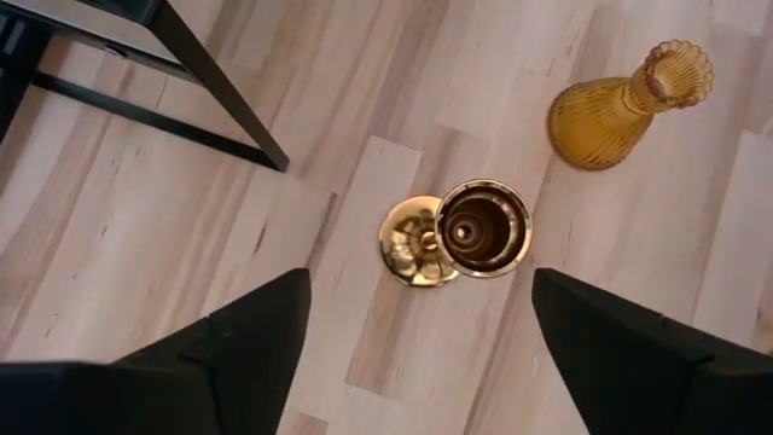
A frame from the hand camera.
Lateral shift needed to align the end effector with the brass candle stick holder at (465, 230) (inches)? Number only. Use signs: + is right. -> 0.6
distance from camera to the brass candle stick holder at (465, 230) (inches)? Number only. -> 5.4
